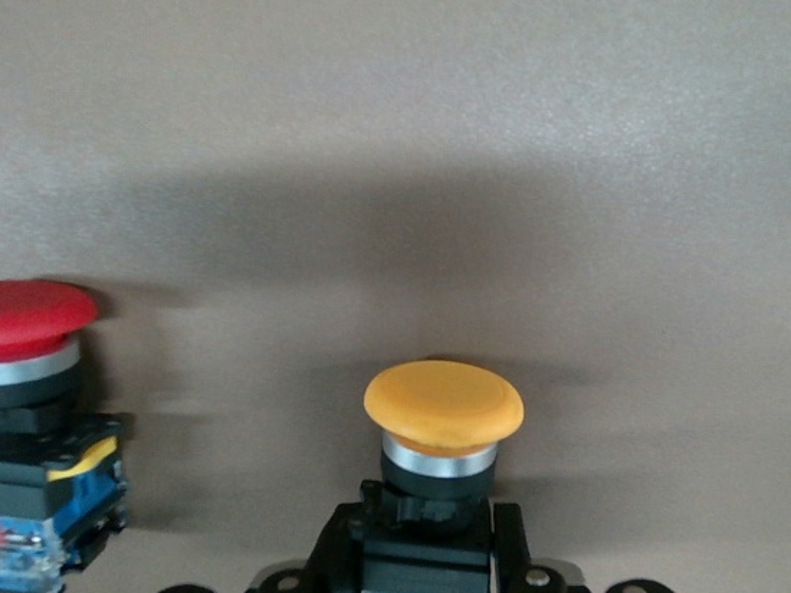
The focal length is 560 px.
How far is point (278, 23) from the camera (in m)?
0.132
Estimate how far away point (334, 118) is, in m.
0.138
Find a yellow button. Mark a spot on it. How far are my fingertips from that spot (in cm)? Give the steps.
Where the fingertips would meet: pixel (426, 533), depth ≈ 16.4 cm
Yellow button: pixel (439, 403), depth ≈ 13.5 cm
Forward = object depth − fingertip depth = 13.5 − 16.4 = -2.9 cm
Right of the fingertips ≈ 0.5 cm
Down from the fingertips ≈ -4.2 cm
Straight-line distance = √(forward² + right² + down²) = √((-2.9)² + 0.5² + (-4.2)²) = 5.1 cm
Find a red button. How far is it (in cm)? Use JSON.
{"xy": [39, 310], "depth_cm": 13.6}
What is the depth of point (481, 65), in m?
0.134
